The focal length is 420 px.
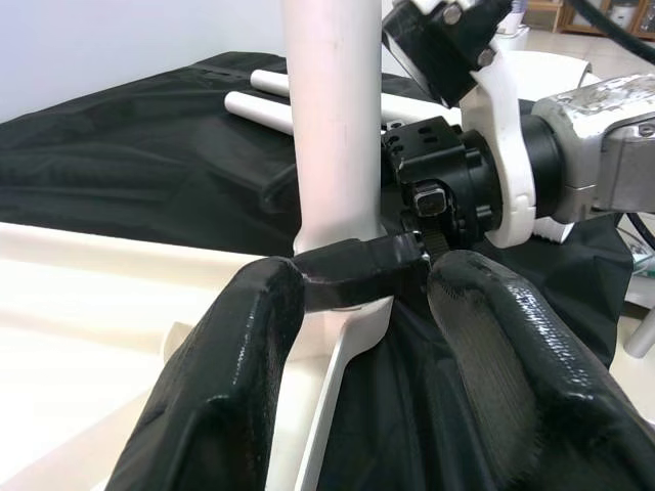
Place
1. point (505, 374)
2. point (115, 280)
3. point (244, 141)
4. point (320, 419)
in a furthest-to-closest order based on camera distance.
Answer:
point (244, 141) → point (115, 280) → point (320, 419) → point (505, 374)

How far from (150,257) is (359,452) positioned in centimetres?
14.6

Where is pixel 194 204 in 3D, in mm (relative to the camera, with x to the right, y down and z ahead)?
(-105, -36, 311)

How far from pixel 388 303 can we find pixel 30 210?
28.7cm

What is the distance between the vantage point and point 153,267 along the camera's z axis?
0.733ft

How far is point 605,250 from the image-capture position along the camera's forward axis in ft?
0.912

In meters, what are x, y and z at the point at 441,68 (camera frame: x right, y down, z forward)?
(0.042, -0.070, 0.152)

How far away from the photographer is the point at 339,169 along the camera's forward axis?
0.578 ft

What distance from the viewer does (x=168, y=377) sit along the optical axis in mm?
62

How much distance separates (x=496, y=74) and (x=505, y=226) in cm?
6.1

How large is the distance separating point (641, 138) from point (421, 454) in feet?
0.503

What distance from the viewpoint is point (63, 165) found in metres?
0.359

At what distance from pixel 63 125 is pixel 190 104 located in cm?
13.7

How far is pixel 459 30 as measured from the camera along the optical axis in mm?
141

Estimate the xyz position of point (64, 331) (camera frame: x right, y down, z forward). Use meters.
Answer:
(-0.135, 0.041, 0.203)

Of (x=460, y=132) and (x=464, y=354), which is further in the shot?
(x=460, y=132)

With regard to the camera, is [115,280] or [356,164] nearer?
[356,164]

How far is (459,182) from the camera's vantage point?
0.537 ft

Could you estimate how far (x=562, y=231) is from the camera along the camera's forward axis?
278mm

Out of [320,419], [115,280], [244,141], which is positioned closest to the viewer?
[320,419]

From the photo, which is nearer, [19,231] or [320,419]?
[320,419]

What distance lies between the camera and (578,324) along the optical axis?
0.228 meters
